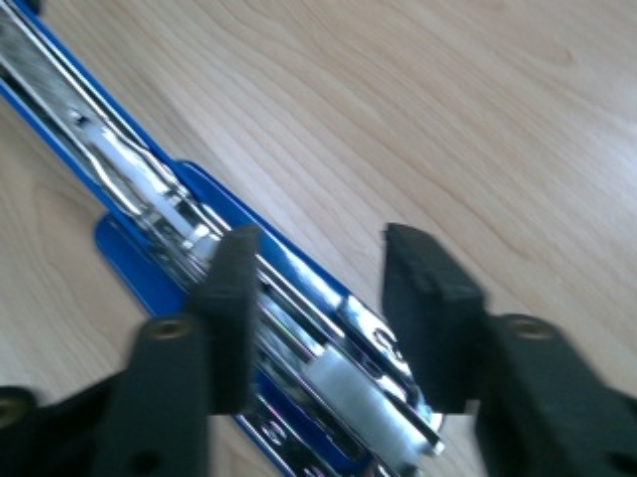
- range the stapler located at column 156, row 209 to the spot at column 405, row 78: 12.8 centimeters
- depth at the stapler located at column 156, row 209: 13.4 centimeters
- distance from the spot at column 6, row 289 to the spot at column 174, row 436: 14.1 centimeters
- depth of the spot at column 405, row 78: 19.8 centimeters
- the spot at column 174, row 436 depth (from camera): 4.8 centimeters
